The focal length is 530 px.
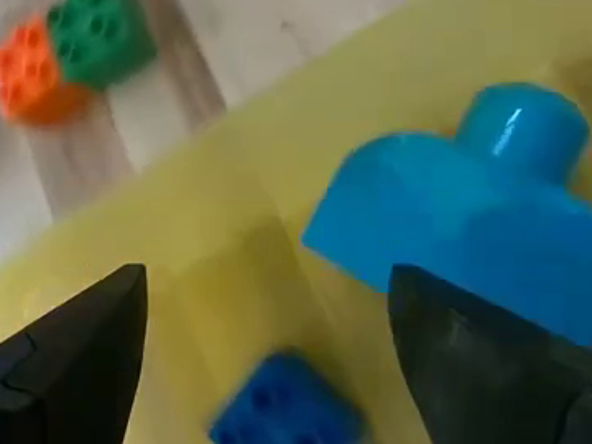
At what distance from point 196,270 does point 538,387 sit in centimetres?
13.3

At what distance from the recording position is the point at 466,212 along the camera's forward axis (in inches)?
4.88

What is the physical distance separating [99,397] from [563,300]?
0.328 ft

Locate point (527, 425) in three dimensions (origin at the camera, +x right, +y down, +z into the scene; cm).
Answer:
(2.8, 2.5, 7.1)

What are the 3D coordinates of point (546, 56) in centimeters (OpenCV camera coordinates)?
(6.8, -4.5, 15.3)

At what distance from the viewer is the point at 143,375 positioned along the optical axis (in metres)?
0.190

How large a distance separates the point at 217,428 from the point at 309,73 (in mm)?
115

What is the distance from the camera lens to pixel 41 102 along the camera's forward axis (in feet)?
0.640

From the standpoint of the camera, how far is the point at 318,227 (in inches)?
5.43

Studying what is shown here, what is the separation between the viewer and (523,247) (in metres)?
0.123

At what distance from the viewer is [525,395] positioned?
0.071 m

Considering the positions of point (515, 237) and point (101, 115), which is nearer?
point (515, 237)

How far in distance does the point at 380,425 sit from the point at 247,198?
0.265 feet

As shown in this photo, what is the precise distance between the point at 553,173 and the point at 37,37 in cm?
18.5

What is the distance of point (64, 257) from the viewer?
0.680ft

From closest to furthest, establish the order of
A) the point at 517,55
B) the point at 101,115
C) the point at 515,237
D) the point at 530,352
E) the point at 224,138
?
the point at 530,352 → the point at 515,237 → the point at 517,55 → the point at 224,138 → the point at 101,115

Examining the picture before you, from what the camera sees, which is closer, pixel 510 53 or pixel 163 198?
pixel 510 53

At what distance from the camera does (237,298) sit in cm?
17.9

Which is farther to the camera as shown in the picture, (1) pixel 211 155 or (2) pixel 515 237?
(1) pixel 211 155

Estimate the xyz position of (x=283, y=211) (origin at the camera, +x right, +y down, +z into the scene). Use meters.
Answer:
(-0.005, -0.004, 0.176)

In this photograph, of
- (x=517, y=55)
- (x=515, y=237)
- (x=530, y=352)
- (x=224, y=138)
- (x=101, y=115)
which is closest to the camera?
(x=530, y=352)

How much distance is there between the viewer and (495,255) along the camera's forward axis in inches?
4.86
